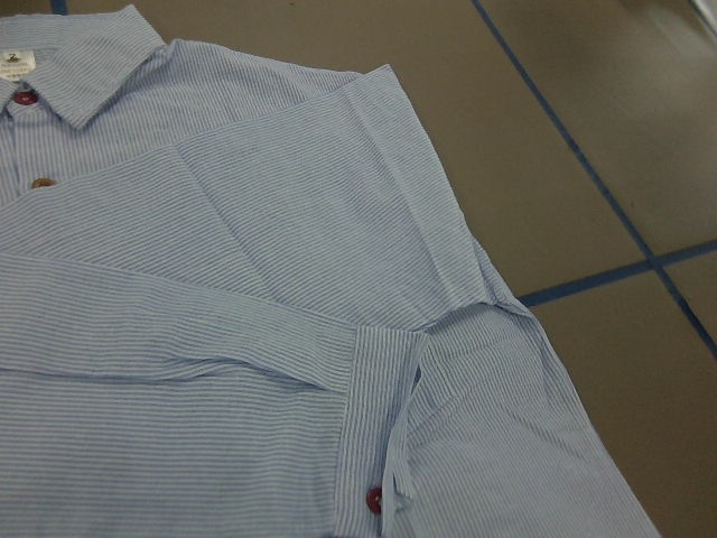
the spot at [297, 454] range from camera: 26.4 centimeters
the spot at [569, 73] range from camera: 54.1 centimeters
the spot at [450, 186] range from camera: 40.8 centimeters
